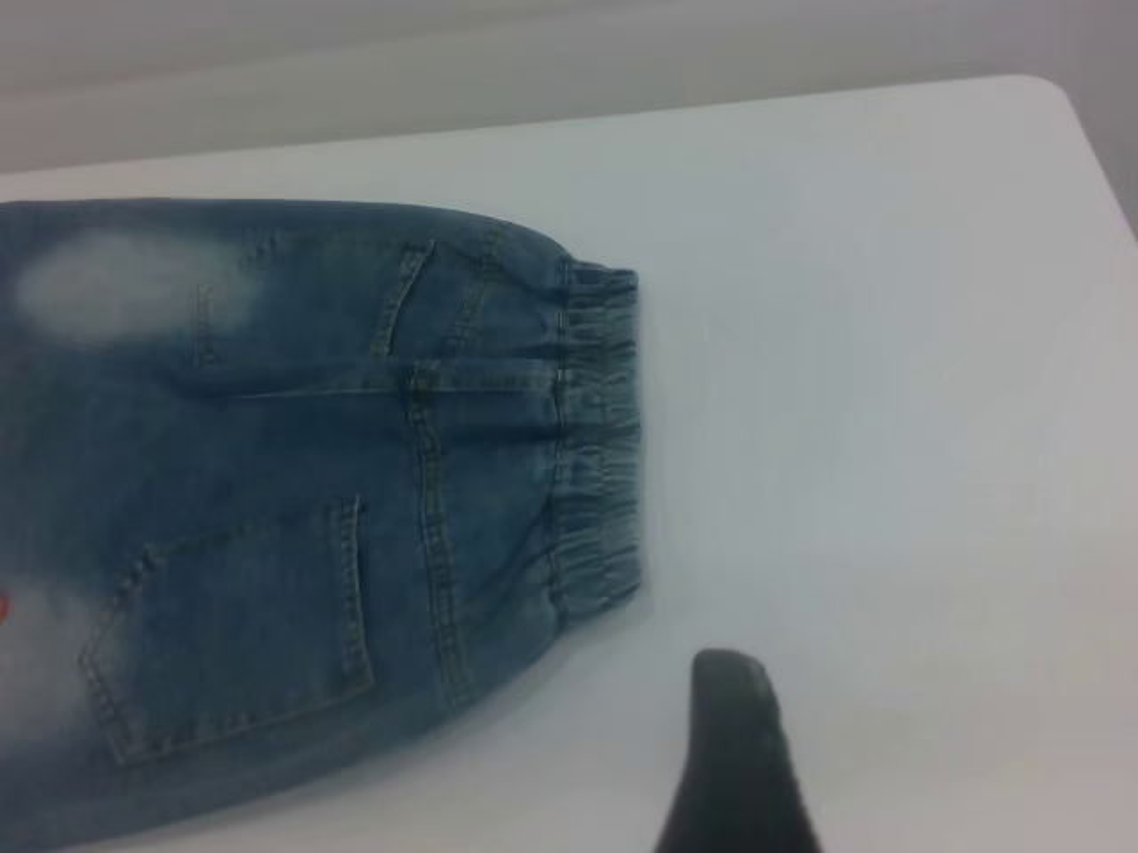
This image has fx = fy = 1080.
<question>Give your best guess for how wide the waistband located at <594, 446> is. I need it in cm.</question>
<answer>3.9 cm</answer>
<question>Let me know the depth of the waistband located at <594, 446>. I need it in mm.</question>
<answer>538 mm</answer>
